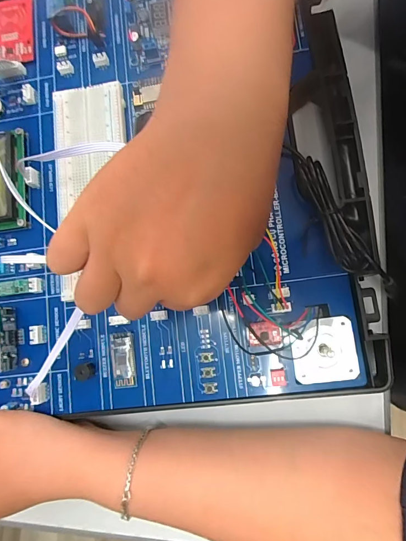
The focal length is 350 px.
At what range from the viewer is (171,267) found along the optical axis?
146mm

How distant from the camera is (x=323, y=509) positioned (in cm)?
19.4

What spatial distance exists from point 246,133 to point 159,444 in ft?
0.661

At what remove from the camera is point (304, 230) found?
0.244 metres

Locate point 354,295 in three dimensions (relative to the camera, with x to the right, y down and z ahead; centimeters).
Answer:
(10.5, 1.7, 23.4)

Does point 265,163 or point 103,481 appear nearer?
point 265,163

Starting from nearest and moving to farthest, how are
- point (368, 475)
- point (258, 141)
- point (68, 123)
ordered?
point (258, 141) → point (368, 475) → point (68, 123)

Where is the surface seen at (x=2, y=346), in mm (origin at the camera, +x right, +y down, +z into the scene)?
(-138, 53, 245)

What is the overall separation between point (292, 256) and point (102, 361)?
156 millimetres

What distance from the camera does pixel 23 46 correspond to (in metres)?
0.290

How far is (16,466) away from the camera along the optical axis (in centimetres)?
21.8

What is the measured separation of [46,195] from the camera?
0.276 meters

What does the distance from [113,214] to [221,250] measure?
4.8 centimetres

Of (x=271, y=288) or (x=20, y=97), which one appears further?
(x=20, y=97)

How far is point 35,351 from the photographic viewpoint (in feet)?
0.853

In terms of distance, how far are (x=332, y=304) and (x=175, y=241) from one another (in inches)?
5.48

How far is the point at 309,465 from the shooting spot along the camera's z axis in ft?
0.694

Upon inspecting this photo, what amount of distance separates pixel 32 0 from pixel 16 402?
326 millimetres

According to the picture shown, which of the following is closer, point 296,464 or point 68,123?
point 296,464

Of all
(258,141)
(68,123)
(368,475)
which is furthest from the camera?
(68,123)

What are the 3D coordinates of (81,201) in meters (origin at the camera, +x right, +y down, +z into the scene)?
(-0.054, -0.031, 0.155)

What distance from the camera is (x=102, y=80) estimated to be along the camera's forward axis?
0.928 ft

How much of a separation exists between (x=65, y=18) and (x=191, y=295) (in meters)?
0.268
